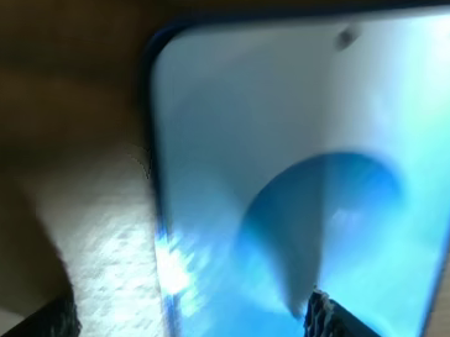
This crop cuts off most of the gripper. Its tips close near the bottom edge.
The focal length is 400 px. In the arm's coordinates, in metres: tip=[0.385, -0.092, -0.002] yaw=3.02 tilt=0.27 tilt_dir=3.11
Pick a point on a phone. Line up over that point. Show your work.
Phone: at (319, 110)
Spot straight below the gripper: (188, 307)
Gap right in the picture ≈ 0.027 m
Gap up in the picture ≈ 0.050 m
Picture right, in the arm's axes = (cos(yaw), sin(yaw)) = (cos(3.02), sin(3.02)) = (-0.993, 0.121)
Picture up, in the arm's axes = (-sin(yaw), cos(yaw)) = (-0.121, -0.993)
Move = gap right · picture right + gap up · picture up = 0.027 · (-0.993, 0.121) + 0.050 · (-0.121, -0.993) = (-0.033, -0.046) m
Goal = tip + move = (0.385, -0.092) + (-0.033, -0.046) = (0.352, -0.138) m
Distance to move = √((-0.033)² + (-0.046)²) = 0.057 m
Lined up before moving (within 0.02 m)? 0.057 ≥ 0.02, so no
